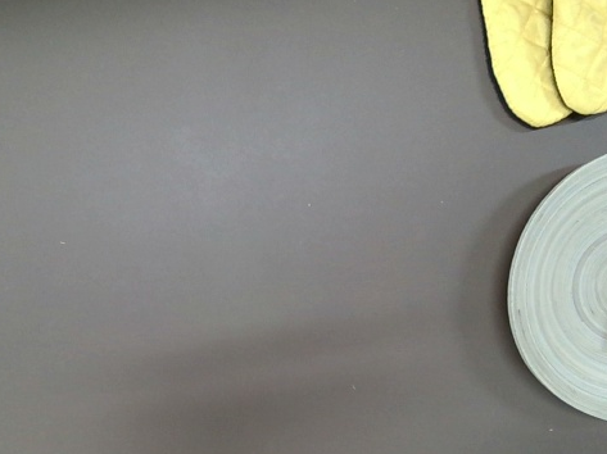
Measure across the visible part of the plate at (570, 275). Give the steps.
Physical size ≈ 26.0 cm
Edge pixels: (575, 171), (575, 407)
Size in pixels = 407 − 171 = 236 px
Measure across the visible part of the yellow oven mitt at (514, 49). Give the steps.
Physical size ≈ 6.0 cm
Edge pixels: (490, 53), (550, 44)
Size in pixels = √((550 − 490)² + (53 − 44)²) = 61 px
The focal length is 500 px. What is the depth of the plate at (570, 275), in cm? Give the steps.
Distance from the camera = focal length × physical size ÷ size in pixels = 500 × 26.0 ÷ 236 = 55.1 cm
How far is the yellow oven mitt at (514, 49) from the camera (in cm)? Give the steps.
Distance from the camera = focal length × physical size ÷ size in pixels = 500 × 6.0 ÷ 61 = 49.2 cm
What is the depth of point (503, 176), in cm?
54.6
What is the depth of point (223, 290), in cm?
56.1
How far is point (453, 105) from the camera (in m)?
0.54
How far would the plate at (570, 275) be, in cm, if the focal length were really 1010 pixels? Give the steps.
Distance from the camera = focal length × physical size ÷ size in pixels = 1010 × 26.0 ÷ 236 = 111.3 cm
